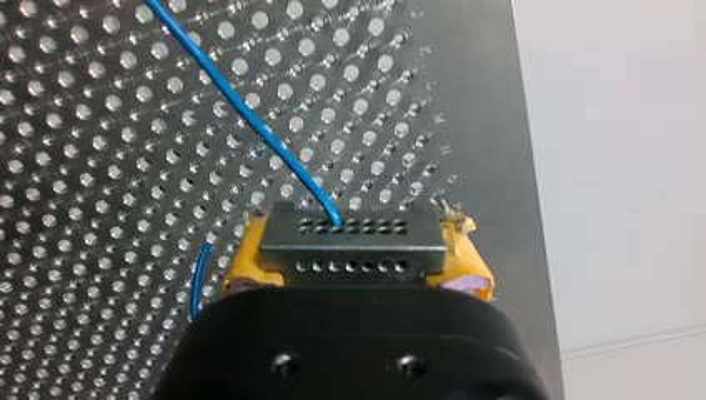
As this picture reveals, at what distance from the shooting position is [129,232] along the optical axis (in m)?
0.34

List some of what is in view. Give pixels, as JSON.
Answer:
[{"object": "cable", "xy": [250, 117]}, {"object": "connector", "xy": [353, 247]}]

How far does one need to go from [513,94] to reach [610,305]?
0.53 m

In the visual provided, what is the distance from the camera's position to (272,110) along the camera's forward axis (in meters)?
0.33

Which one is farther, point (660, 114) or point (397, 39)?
point (660, 114)

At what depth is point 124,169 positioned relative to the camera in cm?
31.8

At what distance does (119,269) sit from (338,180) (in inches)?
6.53

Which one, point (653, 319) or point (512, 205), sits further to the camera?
point (653, 319)

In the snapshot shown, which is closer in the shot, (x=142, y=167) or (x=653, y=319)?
(x=142, y=167)

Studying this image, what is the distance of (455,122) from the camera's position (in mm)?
329

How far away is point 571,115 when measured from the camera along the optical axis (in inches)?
23.36

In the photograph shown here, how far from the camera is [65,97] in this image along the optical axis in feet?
0.99

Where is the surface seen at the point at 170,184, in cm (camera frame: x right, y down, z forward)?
(-11.9, -1.9, 32.5)

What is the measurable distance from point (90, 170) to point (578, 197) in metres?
0.55

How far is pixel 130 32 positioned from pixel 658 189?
2.061ft

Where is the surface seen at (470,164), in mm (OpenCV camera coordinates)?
(79, -34, 342)

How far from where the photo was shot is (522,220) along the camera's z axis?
36.2 cm

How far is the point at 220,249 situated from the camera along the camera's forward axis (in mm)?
355
